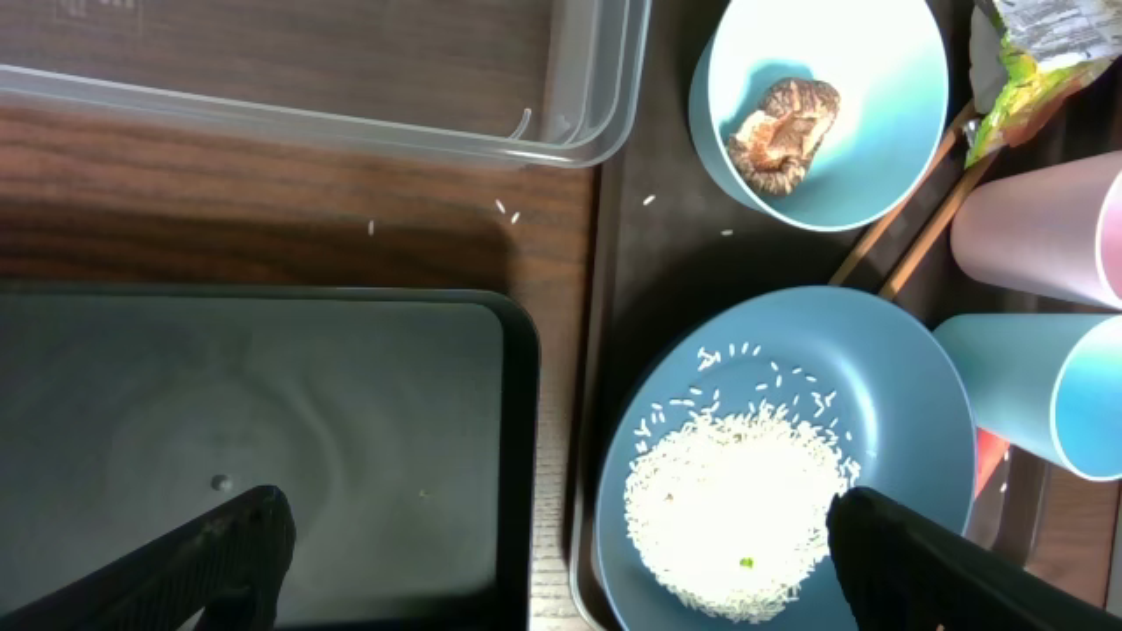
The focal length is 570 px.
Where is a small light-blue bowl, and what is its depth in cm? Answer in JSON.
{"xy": [863, 44], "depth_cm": 27.2}
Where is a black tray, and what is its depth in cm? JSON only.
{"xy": [347, 395], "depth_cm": 26.0}
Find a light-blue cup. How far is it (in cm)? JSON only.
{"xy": [1038, 361], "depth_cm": 25.5}
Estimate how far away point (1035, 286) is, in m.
0.282
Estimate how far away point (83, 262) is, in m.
0.231
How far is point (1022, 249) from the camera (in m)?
0.276
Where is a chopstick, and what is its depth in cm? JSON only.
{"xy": [863, 244], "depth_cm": 30.6}
